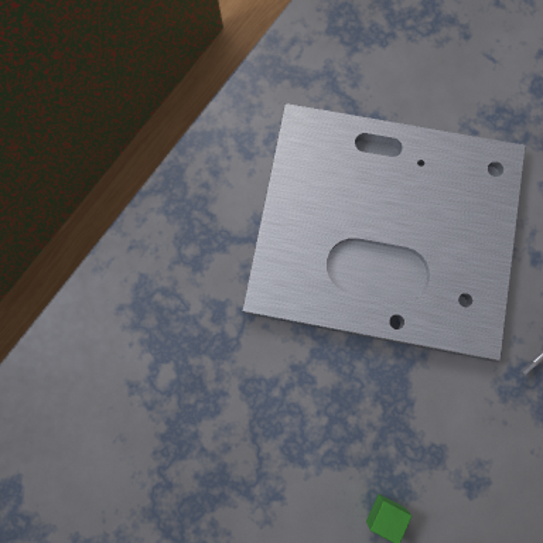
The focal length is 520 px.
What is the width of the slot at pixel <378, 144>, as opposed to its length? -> 14 mm
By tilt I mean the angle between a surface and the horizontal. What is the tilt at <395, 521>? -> 0 degrees
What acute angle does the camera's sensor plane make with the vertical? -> 80 degrees
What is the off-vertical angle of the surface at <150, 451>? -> 90 degrees
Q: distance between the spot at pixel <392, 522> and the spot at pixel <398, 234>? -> 179 mm
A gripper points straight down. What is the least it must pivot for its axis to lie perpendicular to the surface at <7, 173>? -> 90 degrees
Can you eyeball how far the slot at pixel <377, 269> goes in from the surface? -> 7 mm
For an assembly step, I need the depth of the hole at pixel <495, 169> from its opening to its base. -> 8 mm
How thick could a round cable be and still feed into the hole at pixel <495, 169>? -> 11 mm
